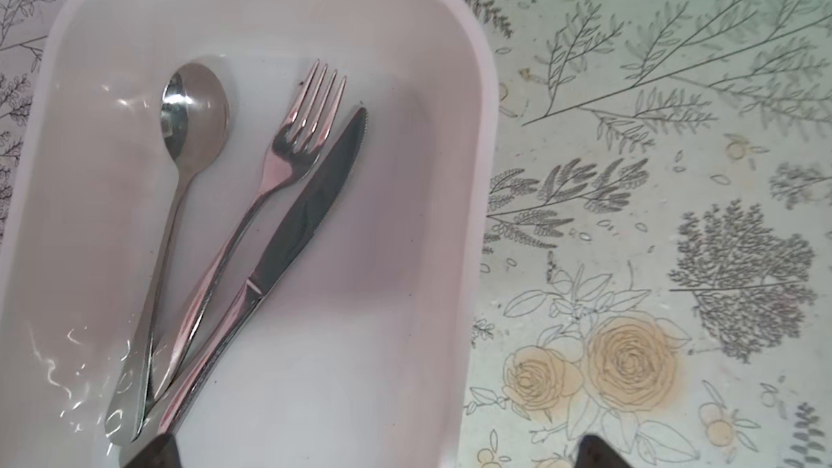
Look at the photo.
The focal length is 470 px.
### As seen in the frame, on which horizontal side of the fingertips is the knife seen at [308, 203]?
Left.

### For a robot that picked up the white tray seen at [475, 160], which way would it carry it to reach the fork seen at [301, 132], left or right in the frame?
Left.

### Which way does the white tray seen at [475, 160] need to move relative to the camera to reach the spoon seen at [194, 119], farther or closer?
Farther.

